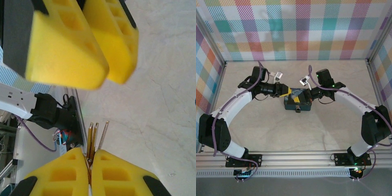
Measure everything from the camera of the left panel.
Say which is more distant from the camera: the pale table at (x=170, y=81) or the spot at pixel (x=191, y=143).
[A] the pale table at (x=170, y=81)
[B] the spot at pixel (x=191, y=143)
[A]
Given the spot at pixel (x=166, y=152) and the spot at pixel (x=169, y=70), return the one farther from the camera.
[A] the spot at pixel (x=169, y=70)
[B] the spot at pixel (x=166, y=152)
[A]
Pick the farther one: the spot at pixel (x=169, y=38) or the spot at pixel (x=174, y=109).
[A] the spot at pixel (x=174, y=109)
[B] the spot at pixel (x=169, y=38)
[B]
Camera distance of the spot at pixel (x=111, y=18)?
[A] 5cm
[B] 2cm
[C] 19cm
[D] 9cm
[D]
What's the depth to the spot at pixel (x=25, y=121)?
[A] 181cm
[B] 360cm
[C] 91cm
[C]
